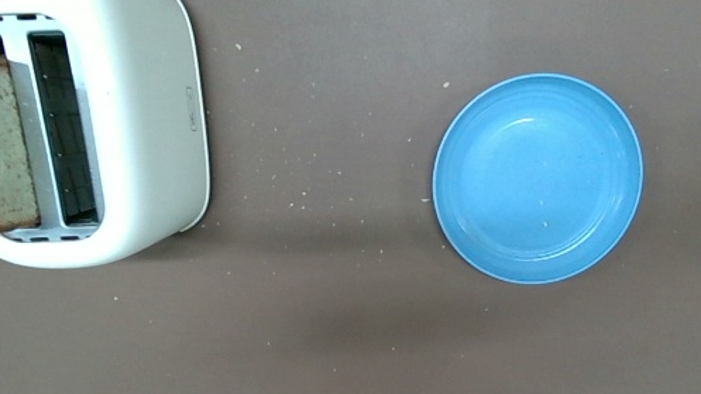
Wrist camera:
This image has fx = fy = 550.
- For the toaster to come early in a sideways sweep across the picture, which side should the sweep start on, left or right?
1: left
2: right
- 1
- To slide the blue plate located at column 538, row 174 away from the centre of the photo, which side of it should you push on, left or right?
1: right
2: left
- 2
